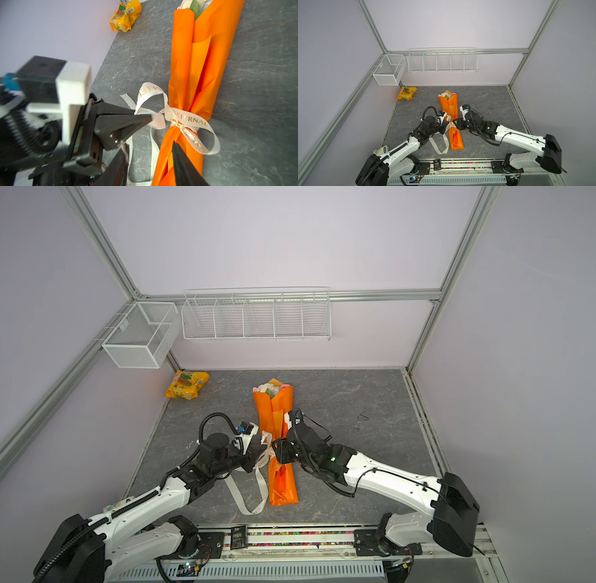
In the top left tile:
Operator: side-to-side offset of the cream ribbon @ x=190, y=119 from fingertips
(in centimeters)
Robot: Right 8.0 centimeters.
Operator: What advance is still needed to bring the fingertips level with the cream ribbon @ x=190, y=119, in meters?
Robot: 0.097 meters.
